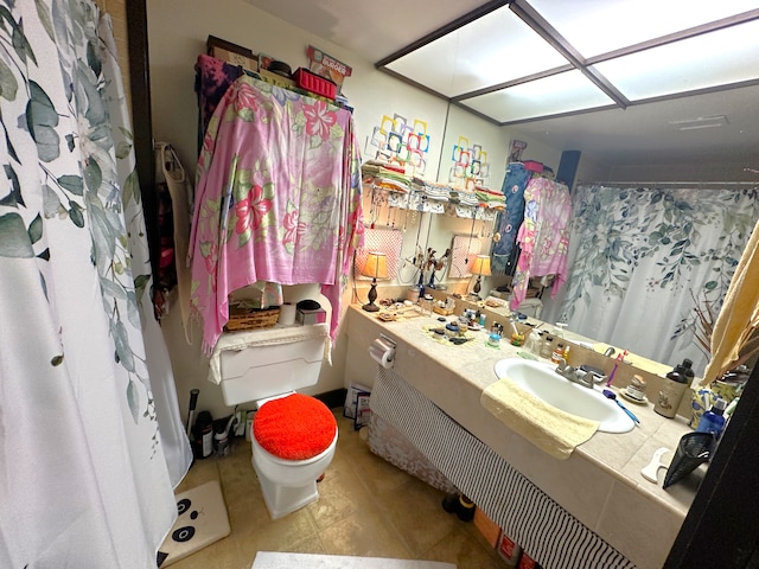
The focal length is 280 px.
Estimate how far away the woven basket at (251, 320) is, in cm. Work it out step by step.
Edge pixels: (228, 318), (279, 318)
Actual size ≈ 25.0 cm
Apparent size = 279 - 228 = 51 px
Depth = focal length × actual size / apparent size = 280 × 25.0 / 51 = 137.3 cm
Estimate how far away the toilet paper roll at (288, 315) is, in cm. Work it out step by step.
Edge pixels: (286, 302), (286, 326)
Actual size ≈ 12.7 cm
Apparent size = 326 - 302 = 24 px
Depth = focal length × actual size / apparent size = 280 × 12.7 / 24 = 148.2 cm
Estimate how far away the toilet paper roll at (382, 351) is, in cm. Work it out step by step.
Edge pixels: (384, 338), (384, 368)
Actual size ≈ 16.3 cm
Apparent size = 368 - 338 = 30 px
Depth = focal length × actual size / apparent size = 280 × 16.3 / 30 = 152.1 cm
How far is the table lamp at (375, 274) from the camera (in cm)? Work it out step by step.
Edge pixels: (377, 252), (373, 312)
Actual size ≈ 38.6 cm
Apparent size = √((377 - 373)² + (312 - 252)²) = 60 px
Depth = focal length × actual size / apparent size = 280 × 38.6 / 60 = 180.1 cm
